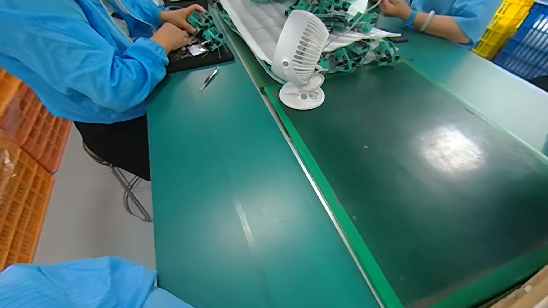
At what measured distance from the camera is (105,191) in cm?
118.1

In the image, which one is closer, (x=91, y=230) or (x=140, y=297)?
(x=140, y=297)

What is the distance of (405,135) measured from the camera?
0.578 meters

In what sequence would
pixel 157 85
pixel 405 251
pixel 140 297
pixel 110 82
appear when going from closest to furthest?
pixel 140 297 → pixel 405 251 → pixel 110 82 → pixel 157 85

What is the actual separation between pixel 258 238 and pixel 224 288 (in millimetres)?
92

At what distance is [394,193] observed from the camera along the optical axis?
1.480 feet

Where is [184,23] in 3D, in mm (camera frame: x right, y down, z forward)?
(-285, -413, 752)

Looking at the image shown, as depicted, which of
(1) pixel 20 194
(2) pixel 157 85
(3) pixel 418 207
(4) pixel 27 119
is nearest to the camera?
(3) pixel 418 207

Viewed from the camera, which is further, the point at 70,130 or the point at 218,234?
the point at 70,130

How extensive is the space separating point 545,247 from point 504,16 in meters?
1.161

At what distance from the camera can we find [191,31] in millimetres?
780

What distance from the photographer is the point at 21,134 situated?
44.06 inches

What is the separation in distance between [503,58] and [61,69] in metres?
1.634

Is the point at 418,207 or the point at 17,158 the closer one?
the point at 418,207

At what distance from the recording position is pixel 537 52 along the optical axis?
99.1cm

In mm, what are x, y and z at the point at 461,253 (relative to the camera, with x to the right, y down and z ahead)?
(292, 156, 371)

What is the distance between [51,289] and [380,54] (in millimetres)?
823

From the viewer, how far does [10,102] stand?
1052mm

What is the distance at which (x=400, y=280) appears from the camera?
353 millimetres

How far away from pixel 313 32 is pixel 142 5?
626mm

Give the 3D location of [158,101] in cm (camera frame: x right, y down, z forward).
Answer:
(-30.2, -13.8, 62.4)

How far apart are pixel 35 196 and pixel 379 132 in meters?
1.465

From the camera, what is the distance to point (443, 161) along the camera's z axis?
50.9 centimetres
